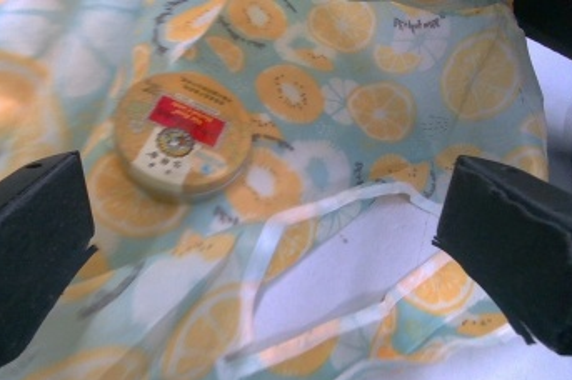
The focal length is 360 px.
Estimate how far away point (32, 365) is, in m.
0.14
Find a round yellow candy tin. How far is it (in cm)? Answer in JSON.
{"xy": [182, 120], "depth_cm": 18.6}
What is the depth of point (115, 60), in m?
0.22
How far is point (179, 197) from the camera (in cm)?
18.7
